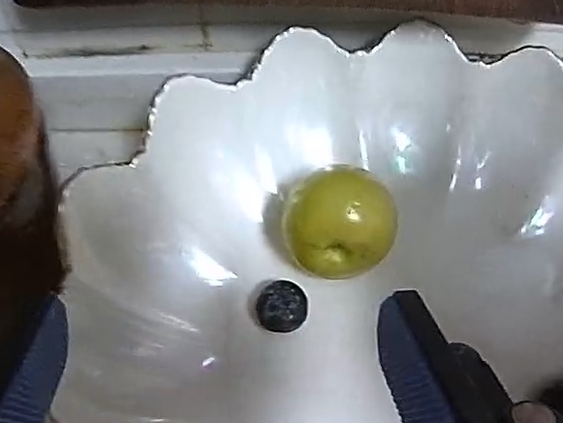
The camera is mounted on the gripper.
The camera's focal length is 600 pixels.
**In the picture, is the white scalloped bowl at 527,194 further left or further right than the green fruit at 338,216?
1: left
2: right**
2

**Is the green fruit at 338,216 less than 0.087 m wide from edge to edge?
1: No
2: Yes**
2

